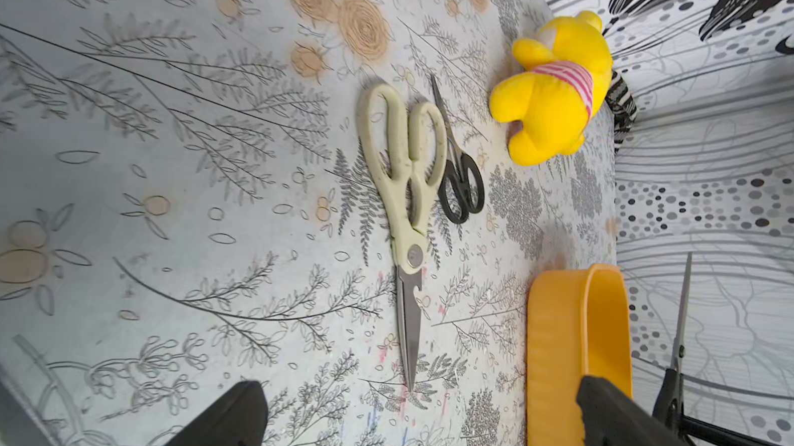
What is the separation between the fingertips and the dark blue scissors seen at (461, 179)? 21.6 centimetres
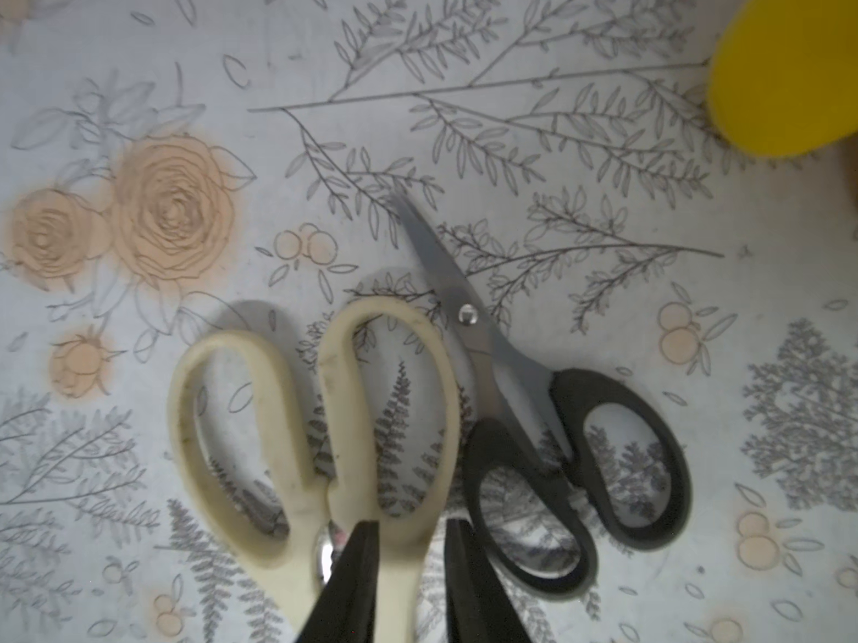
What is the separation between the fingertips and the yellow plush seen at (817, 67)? 13.0 centimetres
